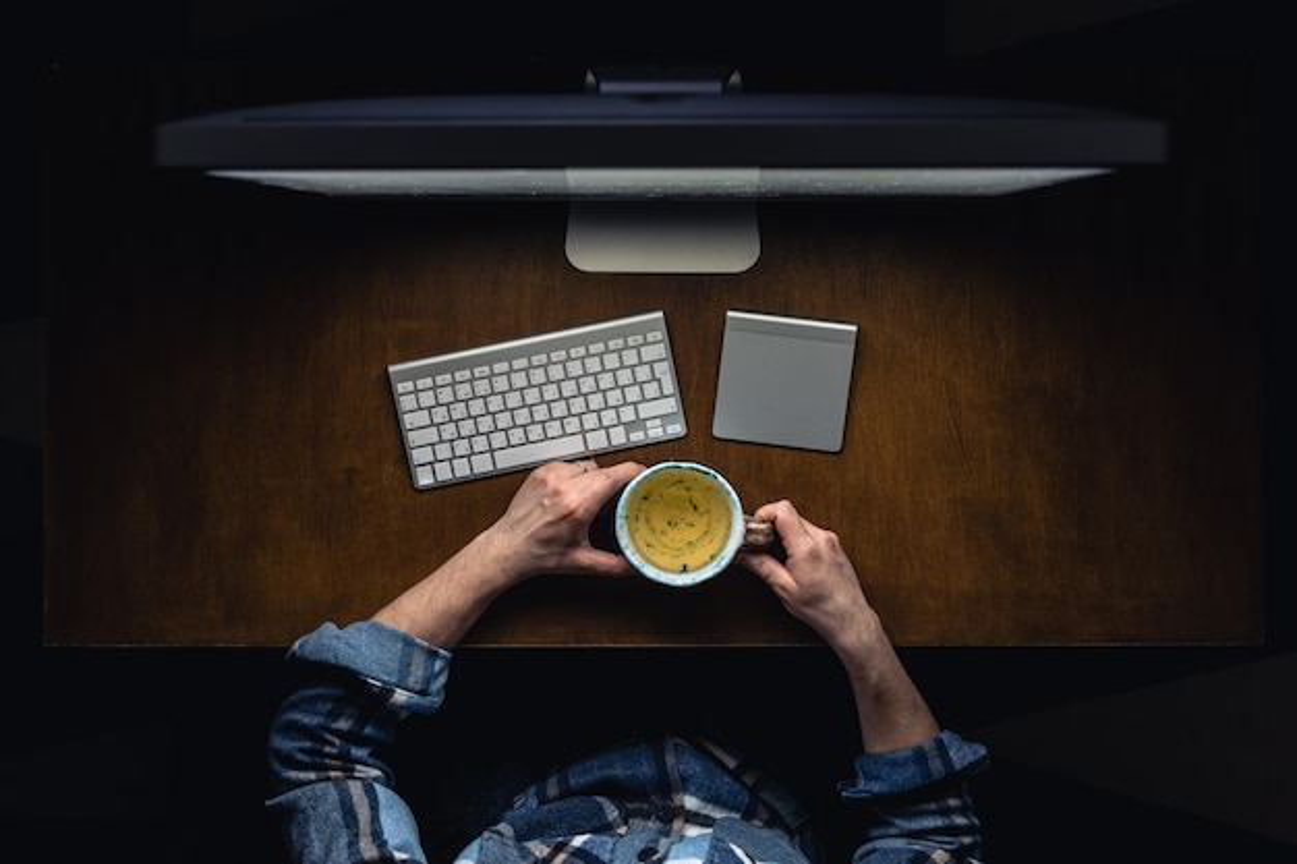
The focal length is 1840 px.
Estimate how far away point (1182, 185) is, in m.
1.701
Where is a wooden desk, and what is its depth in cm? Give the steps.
Pixel: (933, 481)
Edges: (54, 415), (1256, 415)
Size in pixels = 1256 - 54 = 1202 px
Actual size ≈ 111.9 cm
Depth = focal length · actual size / size in pixels = 1840 · 111.9 / 1202 = 171.3 cm
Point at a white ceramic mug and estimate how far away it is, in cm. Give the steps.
Pixel: (684, 523)
Edges: (614, 514), (773, 537)
Size in pixels = √((773 - 614)² + (537 - 514)²) = 161 px
Actual size ≈ 14.4 cm
Depth = focal length · actual size / size in pixels = 1840 · 14.4 / 161 = 164.6 cm
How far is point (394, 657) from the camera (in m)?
1.666
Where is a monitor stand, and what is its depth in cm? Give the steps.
Pixel: (661, 216)
Edges: (659, 67), (661, 272)
Size in pixels = √((661 - 659)² + (272 - 67)²) = 205 px
Actual size ≈ 19.1 cm
Depth = focal length · actual size / size in pixels = 1840 · 19.1 / 205 = 171.4 cm
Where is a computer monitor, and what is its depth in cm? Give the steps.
Pixel: (661, 154)
Edges: (156, 154), (1159, 154)
Size in pixels = 1159 - 156 = 1003 px
Actual size ≈ 74.4 cm
Depth = focal length · actual size / size in pixels = 1840 · 74.4 / 1003 = 136.5 cm
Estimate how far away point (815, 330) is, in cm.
170.7
